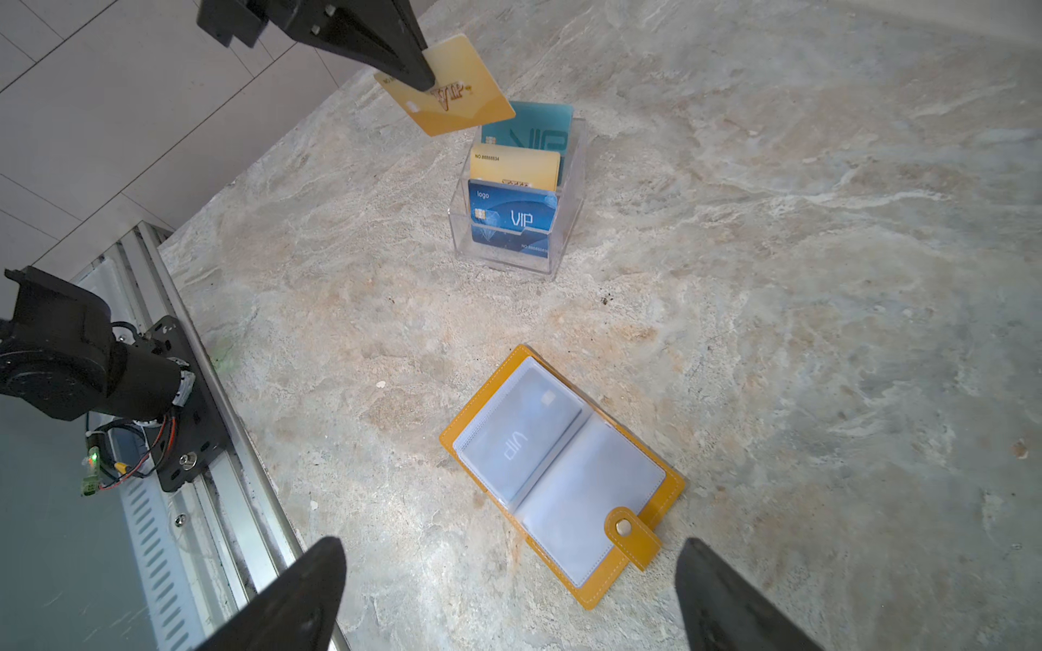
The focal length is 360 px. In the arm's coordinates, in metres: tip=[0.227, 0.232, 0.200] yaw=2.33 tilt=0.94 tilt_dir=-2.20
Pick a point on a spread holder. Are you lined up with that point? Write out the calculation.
Spread holder: pixel (592, 592)
Spot straight below the gripper: (560, 546)
Gap right in the image ≈ 0.019 m
Gap up in the image ≈ -0.026 m
Image right, in the arm's axes = (cos(yaw), sin(yaw)) = (cos(2.33), sin(2.33)) = (-0.688, 0.725)
Image up, in the arm's axes = (-sin(yaw), cos(yaw)) = (-0.725, -0.688)
Move = gap right * image right + gap up * image up = 0.019 * (-0.688, 0.725) + (-0.026) * (-0.725, -0.688) = (0.006, 0.032) m
Goal = tip + move = (0.227, 0.232) + (0.006, 0.032) = (0.233, 0.264) m
Length of the move = sqrt(0.006^2 + 0.032^2) = 0.033 m
Lined up (within 0.02 m)? 0.033 >= 0.02, so no
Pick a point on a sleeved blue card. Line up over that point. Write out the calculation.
Sleeved blue card: pixel (516, 440)
Spot straight below the gripper: (560, 546)
Gap right in the image ≈ -0.028 m
Gap up in the image ≈ 0.069 m
Image right, in the arm's axes = (cos(yaw), sin(yaw)) = (cos(2.33), sin(2.33)) = (-0.688, 0.725)
Image up, in the arm's axes = (-sin(yaw), cos(yaw)) = (-0.725, -0.688)
Move = gap right * image right + gap up * image up = -0.028 * (-0.688, 0.725) + 0.069 * (-0.725, -0.688) = (-0.031, -0.068) m
Goal = tip + move = (0.227, 0.232) + (-0.031, -0.068) = (0.196, 0.164) m
Length of the move = sqrt((-0.031)^2 + (-0.068)^2) = 0.075 m
Already lined up (within 0.02 m)? 0.075 >= 0.02, so no
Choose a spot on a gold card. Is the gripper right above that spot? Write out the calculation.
Gold card: pixel (456, 93)
Spot straight below the gripper: (560, 546)
Gap right in the image ≈ -0.035 m
Gap up in the image ≈ 0.247 m
Image right, in the arm's axes = (cos(yaw), sin(yaw)) = (cos(2.33), sin(2.33)) = (-0.688, 0.725)
Image up, in the arm's axes = (-sin(yaw), cos(yaw)) = (-0.725, -0.688)
Move = gap right * image right + gap up * image up = -0.035 * (-0.688, 0.725) + 0.247 * (-0.725, -0.688) = (-0.155, -0.195) m
Goal = tip + move = (0.227, 0.232) + (-0.155, -0.195) = (0.072, 0.037) m
Length of the move = sqrt((-0.155)^2 + (-0.195)^2) = 0.249 m
Lined up (within 0.02 m)? 0.249 >= 0.02, so no
